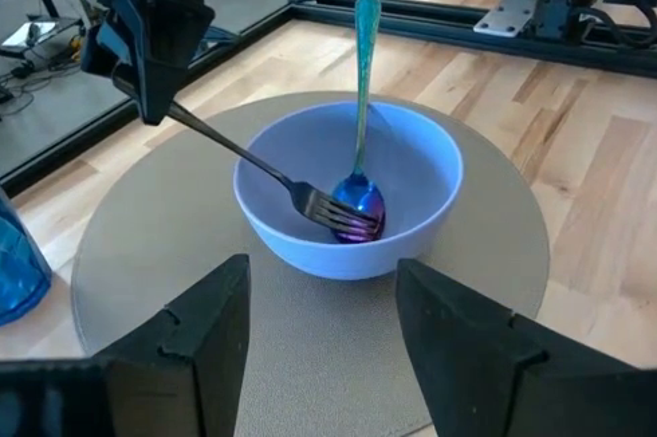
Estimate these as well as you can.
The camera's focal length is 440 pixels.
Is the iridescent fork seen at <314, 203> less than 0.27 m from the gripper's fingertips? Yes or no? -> yes
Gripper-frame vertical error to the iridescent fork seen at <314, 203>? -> down 0.050 m
